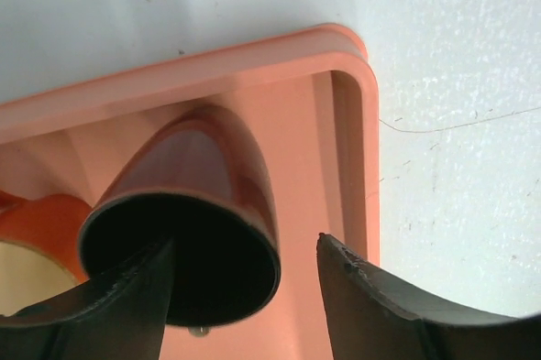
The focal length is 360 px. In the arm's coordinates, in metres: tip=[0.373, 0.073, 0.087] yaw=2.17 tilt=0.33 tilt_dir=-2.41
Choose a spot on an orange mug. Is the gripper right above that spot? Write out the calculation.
Orange mug: at (16, 256)
Spot straight below the gripper: (246, 241)
Error right in the image ≈ -0.105 m
Error up in the image ≈ -0.012 m
Image right, in the arm's axes = (cos(yaw), sin(yaw)) = (cos(2.17), sin(2.17)) = (-0.564, 0.826)
Image up, in the arm's axes = (-sin(yaw), cos(yaw)) = (-0.826, -0.564)
Move = error right × image right + error up × image up = -0.105 × (-0.564, 0.826) + (-0.012) × (-0.826, -0.564) = (0.069, -0.080) m
Goal = tip + move = (0.373, 0.073) + (0.069, -0.080) = (0.442, -0.007) m
Distance to move = √(0.069² + (-0.080)²) = 0.106 m
Lined up (within 0.02 m)? 0.106 ≥ 0.02, so no
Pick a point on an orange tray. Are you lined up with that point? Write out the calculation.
Orange tray: at (301, 88)
Spot straight below the gripper: (246, 241)
Error right in the image ≈ 0.024 m
Error up in the image ≈ 0.049 m
Image right, in the arm's axes = (cos(yaw), sin(yaw)) = (cos(2.17), sin(2.17)) = (-0.564, 0.826)
Image up, in the arm's axes = (-sin(yaw), cos(yaw)) = (-0.826, -0.564)
Move = error right × image right + error up × image up = 0.024 × (-0.564, 0.826) + 0.049 × (-0.826, -0.564) = (-0.054, -0.008) m
Goal = tip + move = (0.373, 0.073) + (-0.054, -0.008) = (0.319, 0.065) m
Distance to move = √((-0.054)² + (-0.008)²) = 0.055 m
Lined up (within 0.02 m)? 0.055 ≥ 0.02, so no
